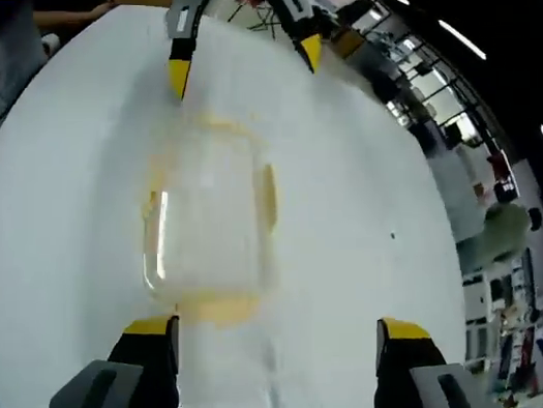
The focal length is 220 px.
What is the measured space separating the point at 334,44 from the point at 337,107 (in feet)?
15.92

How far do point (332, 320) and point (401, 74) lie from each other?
18.062ft

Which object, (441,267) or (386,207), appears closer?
(386,207)

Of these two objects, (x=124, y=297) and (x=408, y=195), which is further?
(x=408, y=195)

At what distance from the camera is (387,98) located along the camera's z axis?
3.83 metres

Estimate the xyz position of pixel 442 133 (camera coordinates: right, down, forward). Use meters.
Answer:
(3.462, -1.557, 3.320)

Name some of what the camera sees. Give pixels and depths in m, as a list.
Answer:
- container (208,215): 0.182 m
- yellow latch (213,306): 0.150 m

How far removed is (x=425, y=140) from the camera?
3.41m

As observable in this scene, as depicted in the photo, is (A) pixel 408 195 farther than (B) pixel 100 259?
Yes

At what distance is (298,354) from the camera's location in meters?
0.17

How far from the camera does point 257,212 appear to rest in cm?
20.9

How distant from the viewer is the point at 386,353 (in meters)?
0.07

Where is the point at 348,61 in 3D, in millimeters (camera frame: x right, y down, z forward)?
(1599, -3088, 3769)

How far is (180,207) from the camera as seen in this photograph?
172 mm

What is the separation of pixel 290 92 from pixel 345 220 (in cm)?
23.5

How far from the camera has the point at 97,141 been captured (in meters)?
0.15

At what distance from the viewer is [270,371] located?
0.15 meters

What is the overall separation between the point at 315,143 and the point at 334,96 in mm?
227
